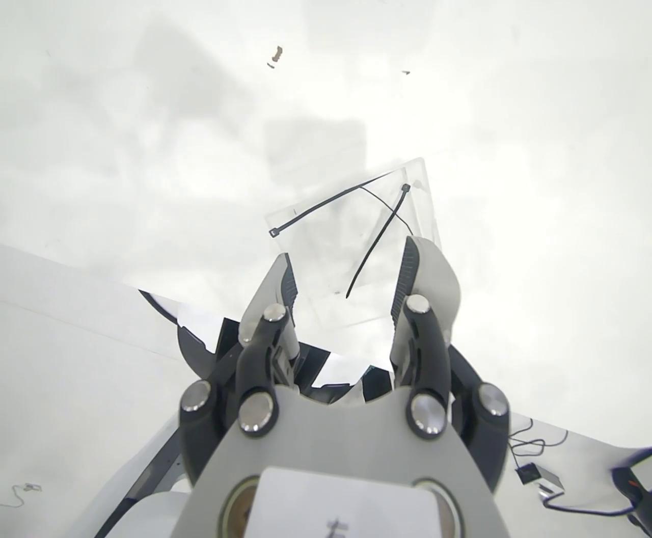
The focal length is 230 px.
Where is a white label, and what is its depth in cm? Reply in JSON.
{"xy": [293, 503], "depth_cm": 4.6}
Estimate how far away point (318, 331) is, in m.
0.221
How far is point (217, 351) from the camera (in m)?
0.672
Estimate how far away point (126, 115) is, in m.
0.152
